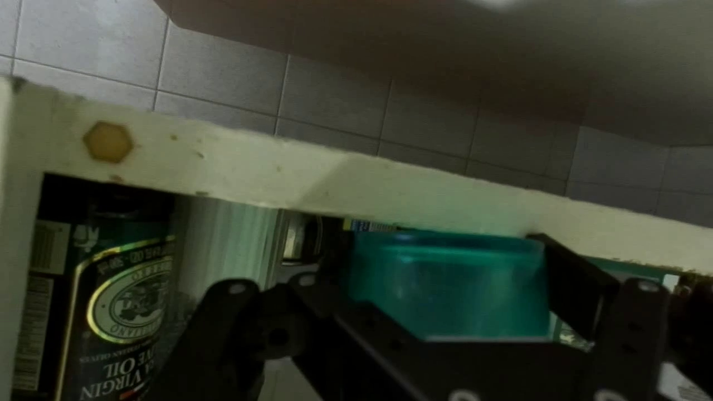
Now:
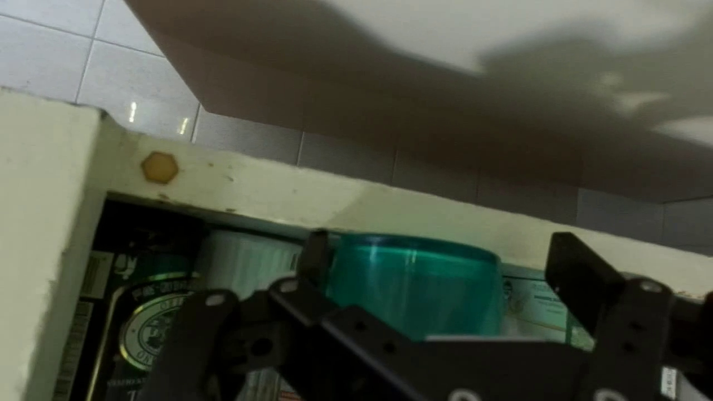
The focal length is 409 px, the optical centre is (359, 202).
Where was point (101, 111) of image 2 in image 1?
[14, 80]
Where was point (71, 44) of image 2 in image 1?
out of view
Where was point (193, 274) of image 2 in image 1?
[166, 238]
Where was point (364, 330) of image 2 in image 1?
on the gripper
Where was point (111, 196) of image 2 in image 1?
[52, 173]
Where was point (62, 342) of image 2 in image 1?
[10, 352]
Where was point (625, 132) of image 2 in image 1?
[655, 81]
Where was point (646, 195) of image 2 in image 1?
[655, 139]
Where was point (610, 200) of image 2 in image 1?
[613, 139]
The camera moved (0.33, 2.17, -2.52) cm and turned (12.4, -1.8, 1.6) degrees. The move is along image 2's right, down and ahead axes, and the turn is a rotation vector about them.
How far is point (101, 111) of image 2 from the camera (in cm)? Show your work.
Match in image 1: (14, 80)
Lens distortion: small
With the camera's turn undone = (14, 80) rotated by (-12.4, 1.8, -1.6) degrees = (45, 182)
Disparity in y = 182 - 111 = 71 px
Pixels from centre = 182 - 202 = -20 px
Depth = (focal length × move down - pixels from centre × move ahead) / disparity = (409 × 2.17 - (-20) × (-2.52)) / 71 = (887.53 - 50.4) / 71 = 837.13 / 71 = 11.8 cm
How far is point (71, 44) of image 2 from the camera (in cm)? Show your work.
Match in image 1: out of view, so can't triangulate
Depth ≈ 38.4 cm
